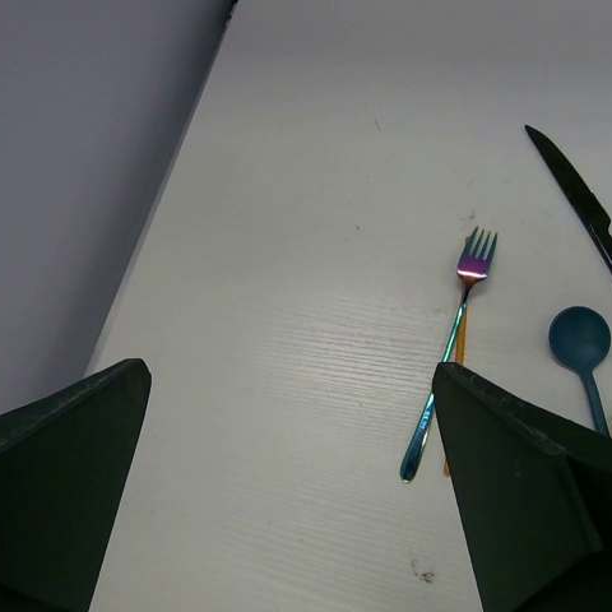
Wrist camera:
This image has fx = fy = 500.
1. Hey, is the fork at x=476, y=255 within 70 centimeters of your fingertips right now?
Yes
